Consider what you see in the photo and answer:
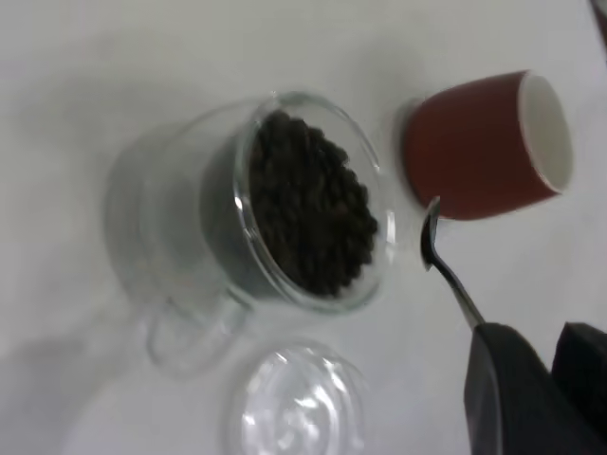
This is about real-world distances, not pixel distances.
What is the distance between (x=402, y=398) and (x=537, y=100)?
211mm

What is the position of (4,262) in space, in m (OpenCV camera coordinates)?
(-0.112, 0.010, 0.216)

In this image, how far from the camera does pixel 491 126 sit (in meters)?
0.349

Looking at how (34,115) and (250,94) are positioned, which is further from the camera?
(250,94)

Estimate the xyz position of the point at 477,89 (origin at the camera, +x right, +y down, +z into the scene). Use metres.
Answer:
(0.105, -0.091, 0.367)

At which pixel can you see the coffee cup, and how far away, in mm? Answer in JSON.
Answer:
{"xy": [181, 218], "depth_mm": 271}

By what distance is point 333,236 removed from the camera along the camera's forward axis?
23.6 cm

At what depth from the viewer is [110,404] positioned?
0.236 meters

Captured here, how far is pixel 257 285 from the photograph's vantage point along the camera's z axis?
22.0 cm

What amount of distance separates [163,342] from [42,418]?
5.7cm

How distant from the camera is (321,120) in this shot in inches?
9.60

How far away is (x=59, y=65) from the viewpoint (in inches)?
9.52

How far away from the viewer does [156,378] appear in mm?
252

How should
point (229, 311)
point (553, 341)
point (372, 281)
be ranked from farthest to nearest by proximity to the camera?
point (553, 341) → point (229, 311) → point (372, 281)

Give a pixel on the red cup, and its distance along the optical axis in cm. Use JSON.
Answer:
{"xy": [473, 147], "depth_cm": 35.8}

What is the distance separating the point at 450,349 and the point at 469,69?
246mm

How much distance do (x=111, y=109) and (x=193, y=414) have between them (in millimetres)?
140

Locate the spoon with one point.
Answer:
(448, 270)

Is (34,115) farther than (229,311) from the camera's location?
No

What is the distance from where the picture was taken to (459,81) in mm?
491
